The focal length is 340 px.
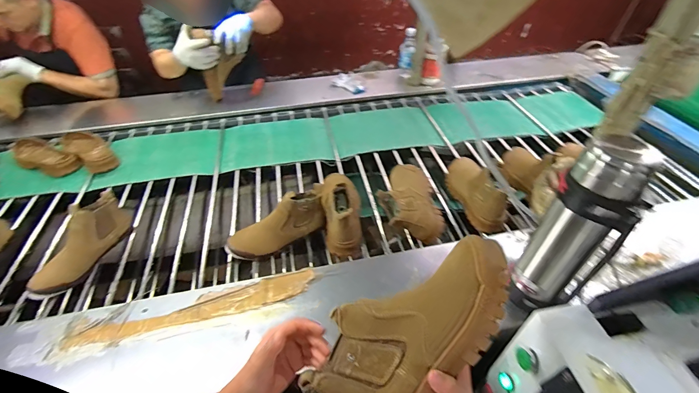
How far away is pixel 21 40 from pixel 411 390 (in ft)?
5.35

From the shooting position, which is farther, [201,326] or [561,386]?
[201,326]

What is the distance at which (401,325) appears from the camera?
406 millimetres

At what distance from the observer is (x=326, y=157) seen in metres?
1.18

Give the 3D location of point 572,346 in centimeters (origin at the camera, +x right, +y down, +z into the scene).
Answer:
(36.4, 24.6, 55.0)

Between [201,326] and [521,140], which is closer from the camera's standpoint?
[201,326]

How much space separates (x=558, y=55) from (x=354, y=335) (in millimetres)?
1872

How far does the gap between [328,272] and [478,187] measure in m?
0.48

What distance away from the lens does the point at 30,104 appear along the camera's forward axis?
1.25m

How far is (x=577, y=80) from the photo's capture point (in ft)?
5.17

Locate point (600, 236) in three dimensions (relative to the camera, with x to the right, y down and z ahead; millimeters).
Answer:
(433, 69, 580)

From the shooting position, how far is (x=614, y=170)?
0.51 metres

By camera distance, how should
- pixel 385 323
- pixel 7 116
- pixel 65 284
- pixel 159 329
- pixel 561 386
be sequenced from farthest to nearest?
pixel 7 116
pixel 65 284
pixel 159 329
pixel 561 386
pixel 385 323

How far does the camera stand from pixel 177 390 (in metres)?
0.65

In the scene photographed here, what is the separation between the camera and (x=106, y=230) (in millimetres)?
863

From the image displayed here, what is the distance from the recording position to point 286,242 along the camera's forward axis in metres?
0.91

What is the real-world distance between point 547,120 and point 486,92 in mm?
323

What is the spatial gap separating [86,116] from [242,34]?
71.9 centimetres

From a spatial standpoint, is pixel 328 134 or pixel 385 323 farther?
pixel 328 134

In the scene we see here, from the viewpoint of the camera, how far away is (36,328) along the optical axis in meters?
0.71

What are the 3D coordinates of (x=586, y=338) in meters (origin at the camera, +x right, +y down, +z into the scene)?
(0.395, 0.237, 0.561)

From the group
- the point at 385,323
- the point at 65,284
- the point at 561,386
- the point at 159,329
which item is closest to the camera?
the point at 385,323

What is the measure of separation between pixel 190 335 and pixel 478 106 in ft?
4.42
